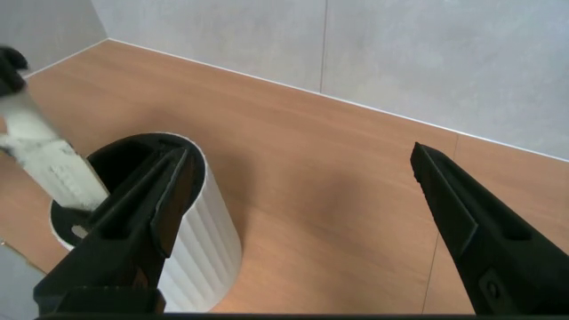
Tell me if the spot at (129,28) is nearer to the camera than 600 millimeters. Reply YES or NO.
NO

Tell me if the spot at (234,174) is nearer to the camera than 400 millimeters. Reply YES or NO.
NO

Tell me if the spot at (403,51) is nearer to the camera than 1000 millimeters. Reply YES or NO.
YES

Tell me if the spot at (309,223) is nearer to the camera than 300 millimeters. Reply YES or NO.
NO

